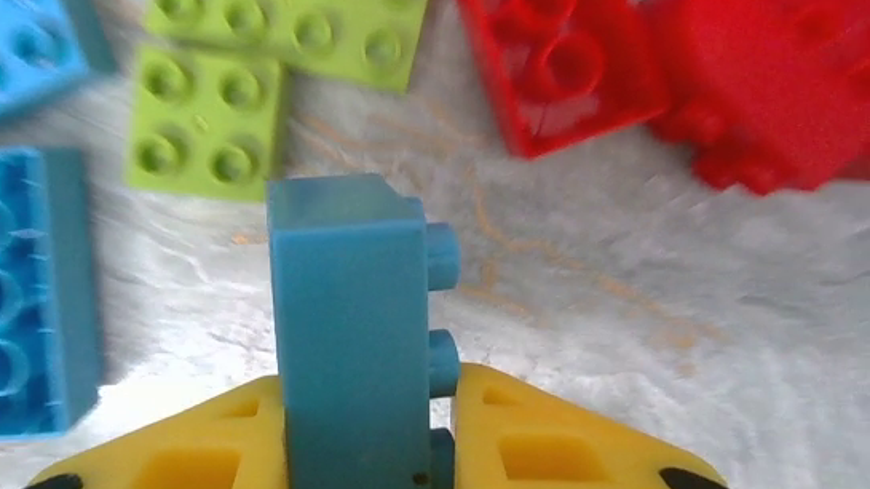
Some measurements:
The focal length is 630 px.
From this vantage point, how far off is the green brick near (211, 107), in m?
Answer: 0.137m
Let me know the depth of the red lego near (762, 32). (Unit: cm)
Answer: 12.4cm
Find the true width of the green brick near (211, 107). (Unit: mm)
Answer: 33mm
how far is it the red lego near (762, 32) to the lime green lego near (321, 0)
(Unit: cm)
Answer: 9.2cm
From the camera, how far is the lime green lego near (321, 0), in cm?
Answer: 14.4cm
